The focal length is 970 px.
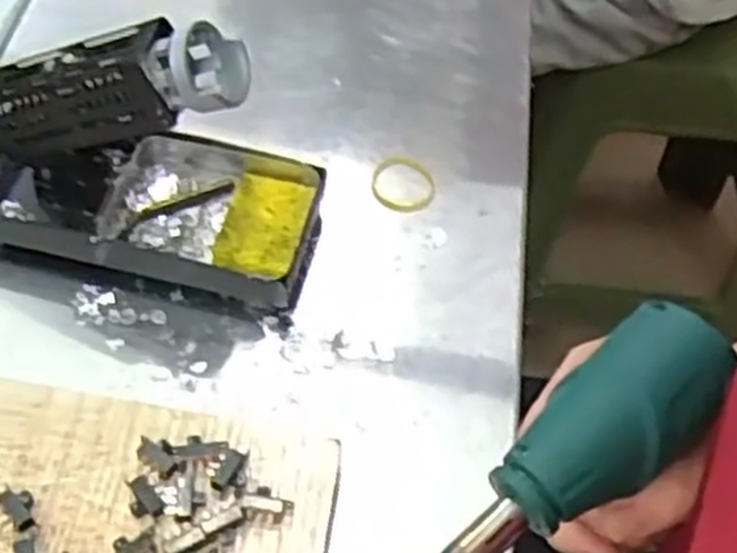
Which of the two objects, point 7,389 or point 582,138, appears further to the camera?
point 582,138

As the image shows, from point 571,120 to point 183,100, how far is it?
0.707m

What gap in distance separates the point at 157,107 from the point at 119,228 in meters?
0.086

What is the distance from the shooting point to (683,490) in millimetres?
337

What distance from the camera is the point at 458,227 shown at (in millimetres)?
484

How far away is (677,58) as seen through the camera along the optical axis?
1.011m

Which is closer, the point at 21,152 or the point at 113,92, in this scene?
the point at 113,92

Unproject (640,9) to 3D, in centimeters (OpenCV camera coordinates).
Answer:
(24.9, -24.6, 93.4)

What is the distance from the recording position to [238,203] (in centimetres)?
45.8

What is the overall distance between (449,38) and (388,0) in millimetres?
45

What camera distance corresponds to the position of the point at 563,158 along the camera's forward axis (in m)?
1.050

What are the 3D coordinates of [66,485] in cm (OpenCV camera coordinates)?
(-11.7, 8.1, 36.3)

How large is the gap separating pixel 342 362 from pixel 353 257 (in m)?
0.060

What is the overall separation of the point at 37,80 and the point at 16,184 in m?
0.080

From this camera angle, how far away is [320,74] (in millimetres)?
546

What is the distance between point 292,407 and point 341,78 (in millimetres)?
214

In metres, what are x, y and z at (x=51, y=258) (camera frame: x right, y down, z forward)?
(-0.149, -0.009, 0.444)

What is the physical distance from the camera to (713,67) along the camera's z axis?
101.9cm

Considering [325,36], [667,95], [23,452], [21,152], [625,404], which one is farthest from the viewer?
[667,95]

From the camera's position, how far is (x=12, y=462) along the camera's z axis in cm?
36.7

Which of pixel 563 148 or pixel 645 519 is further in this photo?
pixel 563 148

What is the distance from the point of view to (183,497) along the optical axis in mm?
360

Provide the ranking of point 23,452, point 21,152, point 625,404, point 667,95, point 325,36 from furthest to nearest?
point 667,95, point 325,36, point 21,152, point 23,452, point 625,404
